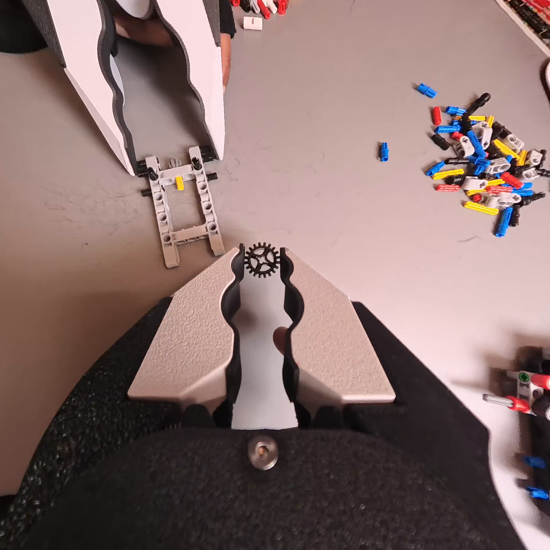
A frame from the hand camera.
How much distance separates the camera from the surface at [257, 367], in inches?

6.6

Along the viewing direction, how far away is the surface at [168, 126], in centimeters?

19.8

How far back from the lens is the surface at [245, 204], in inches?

7.5

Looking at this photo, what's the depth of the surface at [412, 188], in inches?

8.0

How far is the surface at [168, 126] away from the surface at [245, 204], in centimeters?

9.1

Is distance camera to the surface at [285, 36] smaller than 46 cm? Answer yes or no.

Yes.

